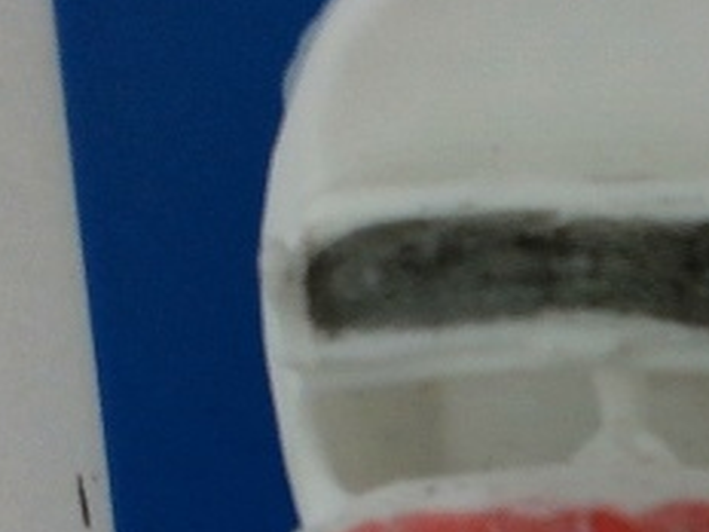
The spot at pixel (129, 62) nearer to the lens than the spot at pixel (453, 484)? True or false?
false

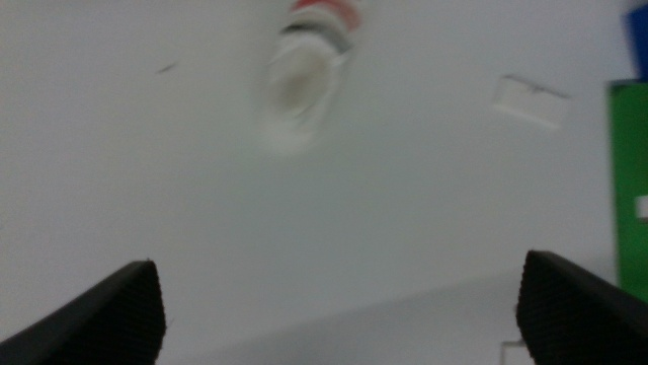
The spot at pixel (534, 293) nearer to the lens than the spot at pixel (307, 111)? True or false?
true

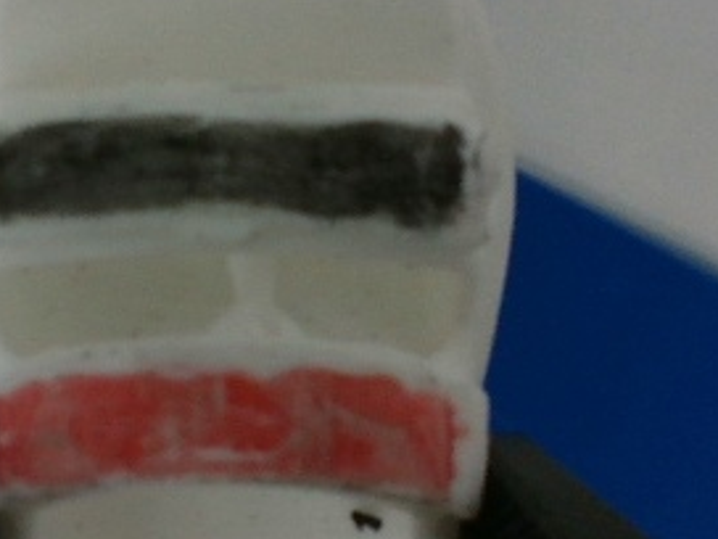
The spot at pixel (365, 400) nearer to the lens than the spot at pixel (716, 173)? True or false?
true

